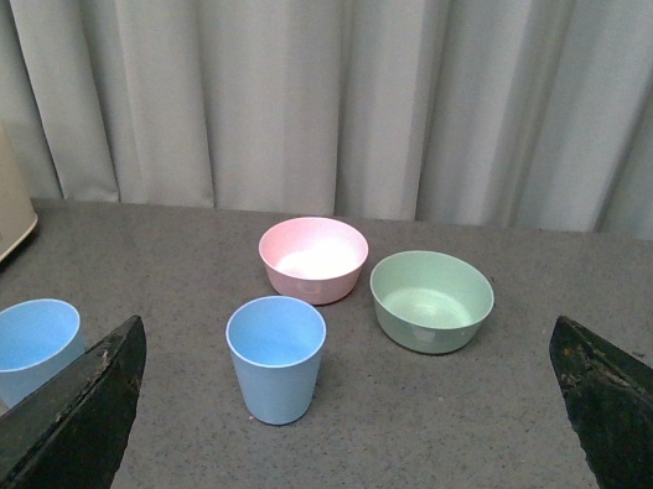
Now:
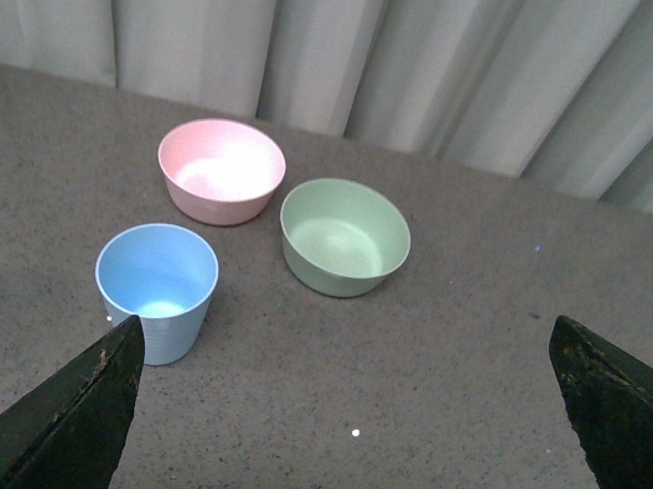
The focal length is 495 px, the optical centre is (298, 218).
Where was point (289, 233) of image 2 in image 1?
[380, 299]
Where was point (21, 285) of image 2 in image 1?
[160, 368]
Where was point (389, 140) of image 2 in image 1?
[459, 216]
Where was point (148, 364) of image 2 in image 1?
[273, 424]
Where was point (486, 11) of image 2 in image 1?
[521, 90]
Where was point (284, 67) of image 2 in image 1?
[353, 168]
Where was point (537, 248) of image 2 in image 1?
[627, 292]
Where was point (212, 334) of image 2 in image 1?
[325, 396]
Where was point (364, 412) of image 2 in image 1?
[480, 455]
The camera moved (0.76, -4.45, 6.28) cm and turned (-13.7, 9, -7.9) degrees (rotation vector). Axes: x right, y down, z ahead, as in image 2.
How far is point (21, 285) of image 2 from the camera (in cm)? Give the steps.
Match in image 1: (160, 368)
Lens distortion: small
With the camera's turn undone = (160, 368) rotated by (13.7, -9, 7.9) degrees = (67, 225)
Parallax in y = 225 − 285 = -60 px
Pixels from centre = 225 − 218 = 7 px
Depth = (focal length × move down − pixels from centre × move ahead) / parallax = (495 × (-4.45) − 7 × 6.28) / (-60) = (-2202.75 − 43.96) / (-60) = -2246.71 / (-60) = 37.4 cm
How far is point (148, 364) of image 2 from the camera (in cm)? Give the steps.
Match in image 1: (273, 424)
Lens distortion: small
With the camera's turn undone = (273, 424) rotated by (13.7, -9, 7.9) degrees = (179, 288)
Parallax in y = 288 − 364 = -76 px
Pixels from centre = 288 − 218 = 70 px
Depth = (focal length × move down − pixels from centre × move ahead) / parallax = (495 × (-4.45) − 70 × 6.28) / (-76) = (-2202.75 − 439.6) / (-76) = -2642.35 / (-76) = 34.8 cm
